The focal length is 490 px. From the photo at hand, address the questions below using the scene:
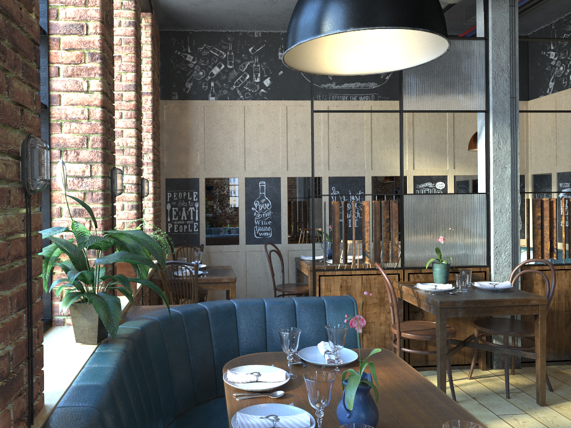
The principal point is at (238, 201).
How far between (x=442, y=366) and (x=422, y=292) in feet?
1.65

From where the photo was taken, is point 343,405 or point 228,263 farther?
point 228,263

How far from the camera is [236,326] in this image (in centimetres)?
269

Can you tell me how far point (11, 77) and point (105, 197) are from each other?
1.18 metres

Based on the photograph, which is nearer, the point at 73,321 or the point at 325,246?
the point at 73,321

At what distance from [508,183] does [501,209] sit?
0.73 feet

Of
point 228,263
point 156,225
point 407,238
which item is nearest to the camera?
point 407,238

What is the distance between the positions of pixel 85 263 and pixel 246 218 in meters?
3.61

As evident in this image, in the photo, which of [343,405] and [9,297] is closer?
[9,297]

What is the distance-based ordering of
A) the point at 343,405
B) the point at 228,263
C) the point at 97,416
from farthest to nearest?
the point at 228,263
the point at 343,405
the point at 97,416

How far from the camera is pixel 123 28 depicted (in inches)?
138

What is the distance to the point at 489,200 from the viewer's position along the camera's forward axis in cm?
398

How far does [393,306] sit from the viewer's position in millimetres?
3924

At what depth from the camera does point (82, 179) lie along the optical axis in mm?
2297

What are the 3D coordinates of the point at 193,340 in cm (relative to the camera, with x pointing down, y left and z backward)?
(72, 23, -254)

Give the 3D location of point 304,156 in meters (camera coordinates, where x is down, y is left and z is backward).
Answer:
(-0.51, -0.76, -5.65)

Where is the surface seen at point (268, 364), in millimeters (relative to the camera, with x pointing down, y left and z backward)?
(728, -134, -2189)

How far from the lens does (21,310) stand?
4.03ft

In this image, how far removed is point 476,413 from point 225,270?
2340mm

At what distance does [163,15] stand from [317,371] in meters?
4.45

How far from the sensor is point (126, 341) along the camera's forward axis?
2.02 metres

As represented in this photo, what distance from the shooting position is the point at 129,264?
3.02 meters

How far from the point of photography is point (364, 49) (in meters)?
1.84
